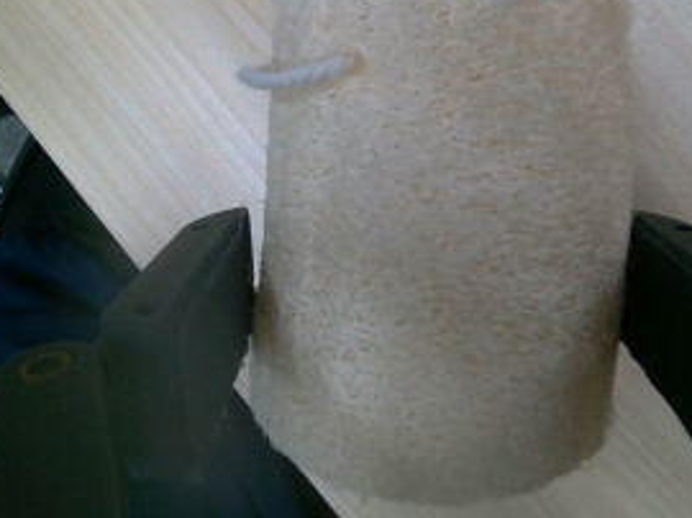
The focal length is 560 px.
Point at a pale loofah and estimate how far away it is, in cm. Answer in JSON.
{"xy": [447, 219], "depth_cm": 7.1}
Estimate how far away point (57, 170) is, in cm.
39.4
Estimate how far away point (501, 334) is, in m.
0.07
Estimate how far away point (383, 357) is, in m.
0.07
